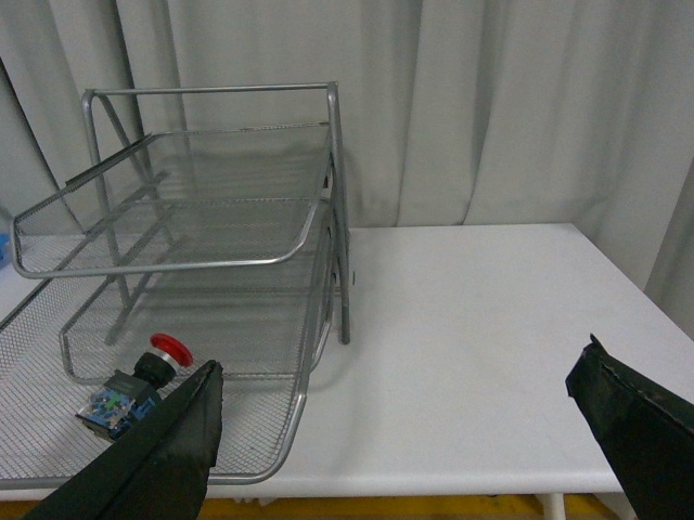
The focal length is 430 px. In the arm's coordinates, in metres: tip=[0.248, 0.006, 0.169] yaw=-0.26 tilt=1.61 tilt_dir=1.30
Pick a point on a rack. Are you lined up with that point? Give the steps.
Rack: at (283, 444)
Where the gripper would land if lowered straight down: below the image
Gap right in the image ≈ -0.051 m
Gap up in the image ≈ 0.100 m
Image right, in the arm's axes = (cos(yaw), sin(yaw)) = (cos(-0.26), sin(-0.26)) = (0.966, -0.257)
Image up, in the arm's axes = (-sin(yaw), cos(yaw)) = (0.257, 0.966)
Move = gap right · image right + gap up · image up = -0.051 · (0.966, -0.257) + 0.100 · (0.257, 0.966) = (-0.024, 0.110) m
Target = tip + move = (0.248, 0.006) + (-0.024, 0.110) = (0.224, 0.116) m
Distance to move = √((-0.024)² + 0.110²) = 0.113 m
Lined up (within 0.02 m)? 0.113 ≥ 0.02, so no
